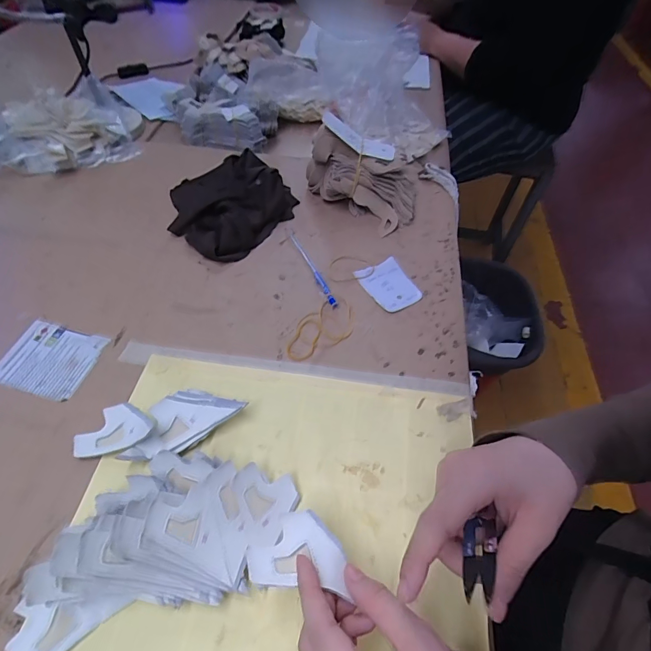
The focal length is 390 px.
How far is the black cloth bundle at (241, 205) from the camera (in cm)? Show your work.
Edge pixels: (188, 243), (278, 170)
Real size ~ 15.1 cm
Size in pixels = sqrt((278 - 188)**2 + (243 - 170)**2) = 116 px
Depth = focal length * real size / size in pixels = 390 * 15.1 / 116 = 50.8 cm
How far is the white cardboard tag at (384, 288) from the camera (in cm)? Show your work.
Edge pixels: (369, 266), (403, 309)
Real size ~ 6.3 cm
Size in pixels = sqrt((403 - 369)**2 + (309 - 266)**2) = 55 px
Depth = focal length * real size / size in pixels = 390 * 6.3 / 55 = 44.7 cm
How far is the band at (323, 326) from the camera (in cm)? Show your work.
Edge pixels: (285, 351), (352, 312)
Real size ~ 8.1 cm
Size in pixels = sqrt((352 - 285)**2 + (351 - 312)**2) = 78 px
Depth = focal length * real size / size in pixels = 390 * 8.1 / 78 = 40.5 cm
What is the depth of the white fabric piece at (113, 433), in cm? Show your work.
Edge pixels: (73, 445), (153, 421)
Real size ~ 7.3 cm
Size in pixels = sqrt((153 - 73)**2 + (445 - 421)**2) = 84 px
Depth = focal length * real size / size in pixels = 390 * 7.3 / 84 = 33.9 cm
